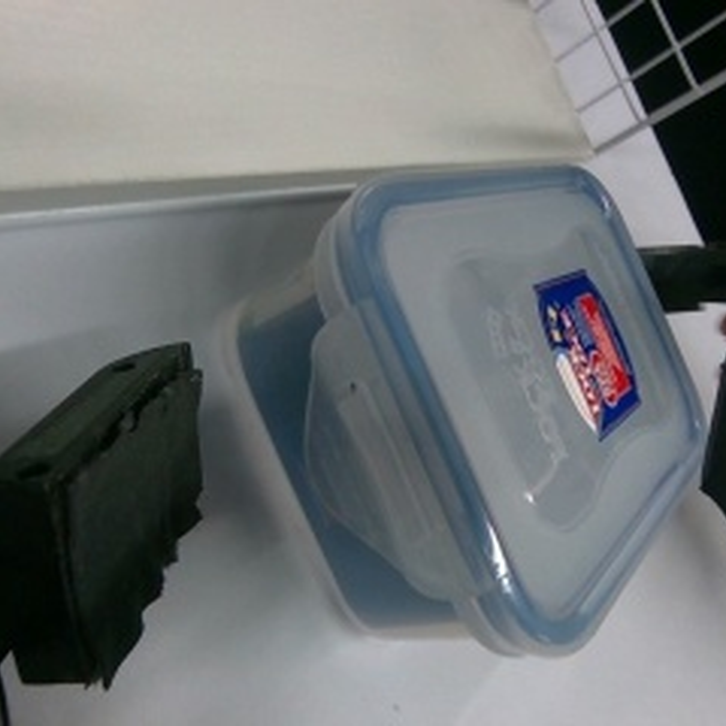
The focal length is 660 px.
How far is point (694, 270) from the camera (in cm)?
23.1
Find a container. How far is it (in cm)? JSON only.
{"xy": [494, 461], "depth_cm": 11.5}
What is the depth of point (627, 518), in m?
0.142
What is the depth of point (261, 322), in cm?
13.3
